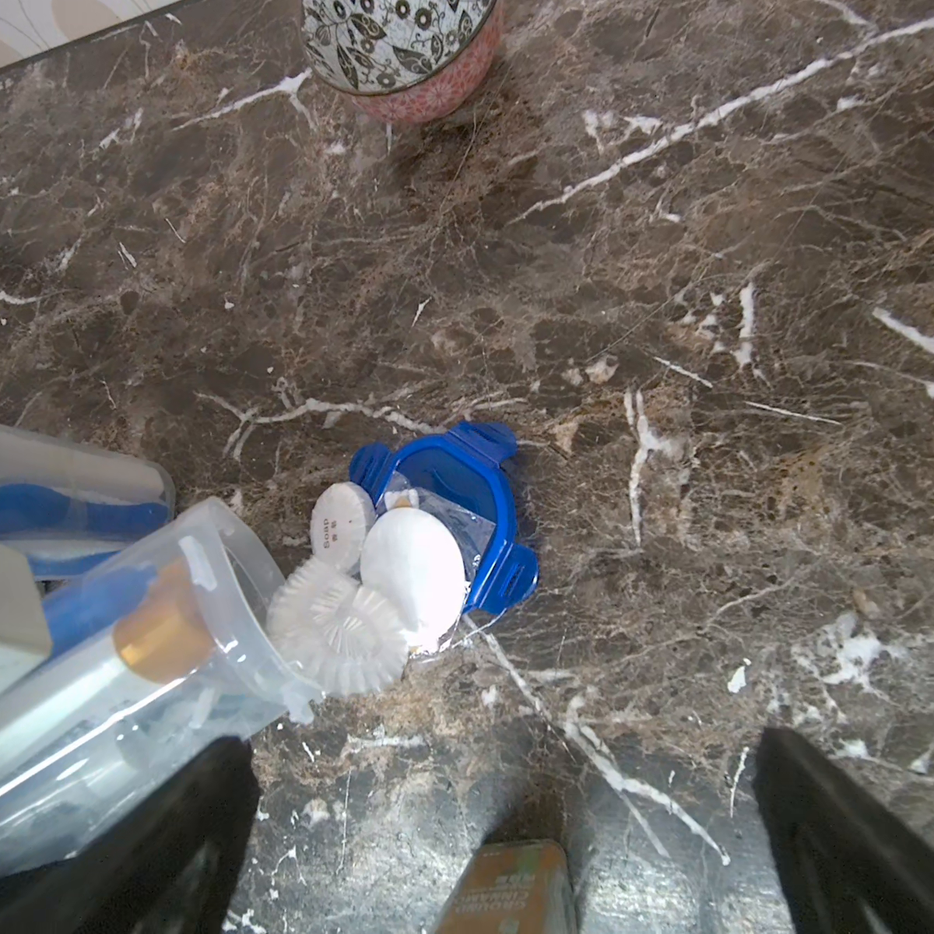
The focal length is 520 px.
Operator: how far is the blue lid at (452,465) off the gripper centerline, left or right (mm)?
Robot: 25 left
Operator: Let me know the depth of the blue lid at (452,465). (Unit: mm) Just the number.
Robot: 239
